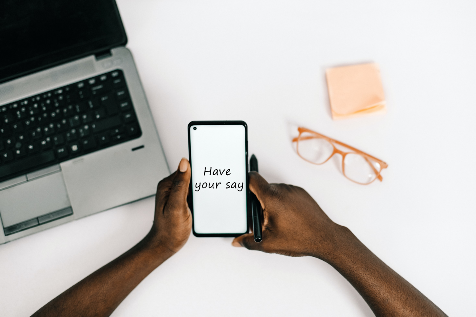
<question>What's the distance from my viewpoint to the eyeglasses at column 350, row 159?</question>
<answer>Around 0.514 m.</answer>
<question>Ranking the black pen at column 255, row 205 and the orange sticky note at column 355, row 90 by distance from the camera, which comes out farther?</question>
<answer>The orange sticky note.</answer>
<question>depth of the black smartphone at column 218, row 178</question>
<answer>Around 0.423 m.</answer>
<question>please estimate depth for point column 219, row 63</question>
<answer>Around 0.532 m.</answer>
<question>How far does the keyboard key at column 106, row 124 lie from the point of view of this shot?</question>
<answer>Around 0.483 m.</answer>
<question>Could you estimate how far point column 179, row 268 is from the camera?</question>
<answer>Around 0.486 m.</answer>
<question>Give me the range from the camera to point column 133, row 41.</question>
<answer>Around 0.540 m.</answer>
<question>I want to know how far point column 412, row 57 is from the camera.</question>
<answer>Around 0.529 m.</answer>
